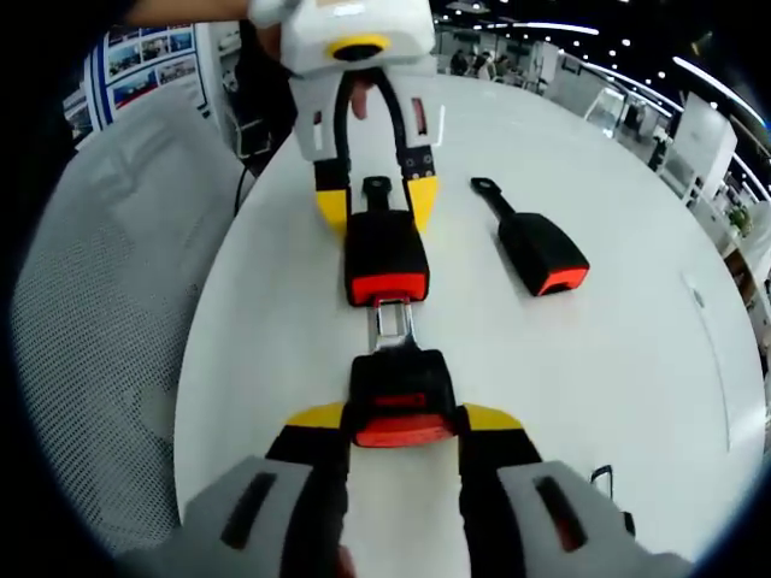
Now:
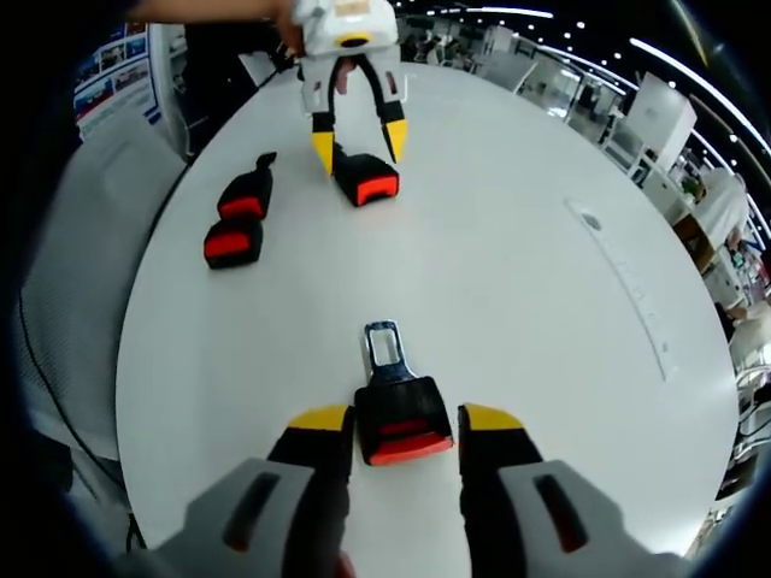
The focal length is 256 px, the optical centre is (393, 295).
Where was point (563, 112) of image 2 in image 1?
[609, 133]
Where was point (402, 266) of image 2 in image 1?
[599, 391]
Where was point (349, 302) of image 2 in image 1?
[557, 449]
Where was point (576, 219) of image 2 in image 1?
[688, 299]
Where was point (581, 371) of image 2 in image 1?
[686, 467]
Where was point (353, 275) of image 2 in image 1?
[558, 410]
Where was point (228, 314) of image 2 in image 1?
[386, 476]
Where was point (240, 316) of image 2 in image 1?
[409, 479]
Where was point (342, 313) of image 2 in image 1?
hidden
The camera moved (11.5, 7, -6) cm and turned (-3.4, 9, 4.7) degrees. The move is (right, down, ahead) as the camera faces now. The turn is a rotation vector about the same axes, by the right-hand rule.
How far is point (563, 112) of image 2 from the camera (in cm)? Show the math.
Match in image 1: (609, 133)
Lens distortion: too large to triangulate
Depth: about 308.2 cm
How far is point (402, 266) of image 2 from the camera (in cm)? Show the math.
Match in image 1: (599, 391)
Lens distortion: too large to triangulate
Depth: about 20.5 cm
